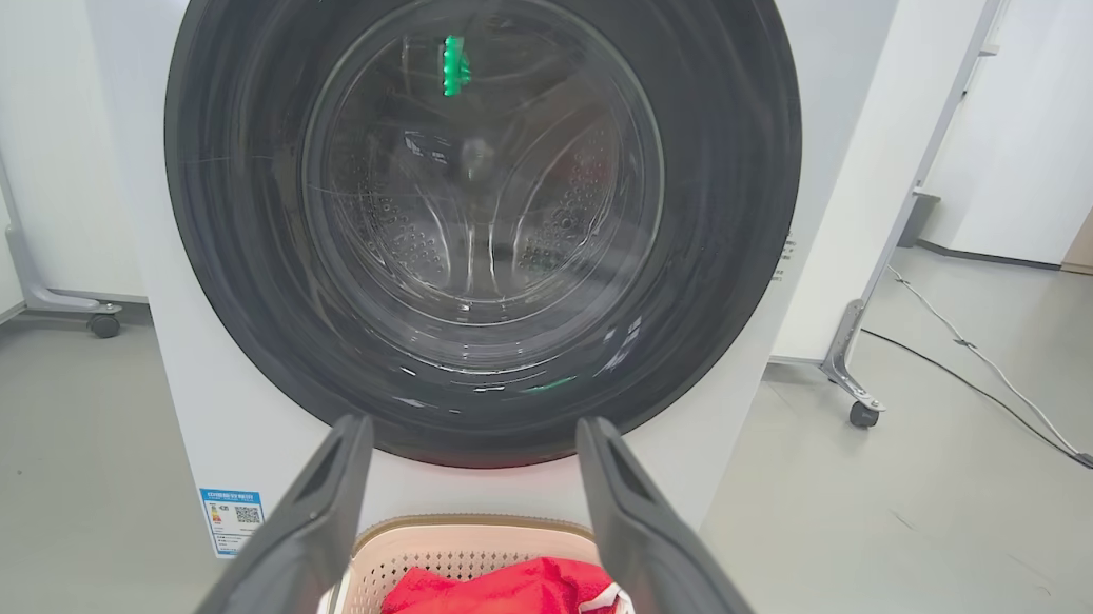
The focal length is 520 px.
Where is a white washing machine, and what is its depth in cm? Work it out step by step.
Location: (475, 175)
Edges: (141, 266), (799, 266)
Apparent span = 799 - 141 = 658 px
Physical span ≈ 57.1 cm
Depth = focal length × physical span / apparent span = 520 × 57.1 / 658 = 45.1 cm
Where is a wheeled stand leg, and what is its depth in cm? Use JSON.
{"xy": [864, 412], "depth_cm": 107.5}
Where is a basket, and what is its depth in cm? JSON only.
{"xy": [462, 547], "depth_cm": 55.6}
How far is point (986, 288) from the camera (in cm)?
228.5
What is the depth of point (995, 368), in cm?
144.6
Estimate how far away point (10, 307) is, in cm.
101.1
